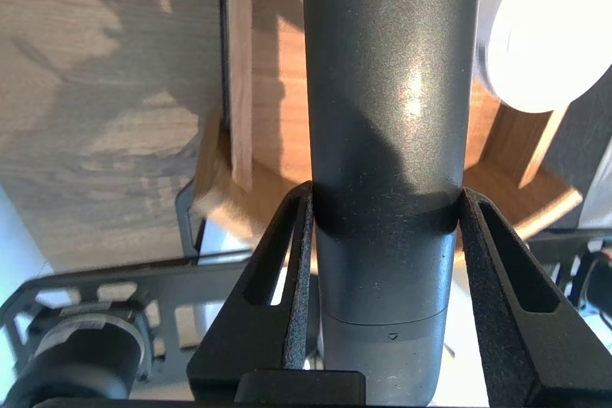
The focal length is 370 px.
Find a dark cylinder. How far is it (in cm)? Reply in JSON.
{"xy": [389, 47], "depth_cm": 9.4}
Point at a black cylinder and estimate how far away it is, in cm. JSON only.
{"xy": [84, 363], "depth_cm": 31.1}
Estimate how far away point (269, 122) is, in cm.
32.8
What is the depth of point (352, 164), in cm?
10.7
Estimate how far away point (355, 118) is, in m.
0.102
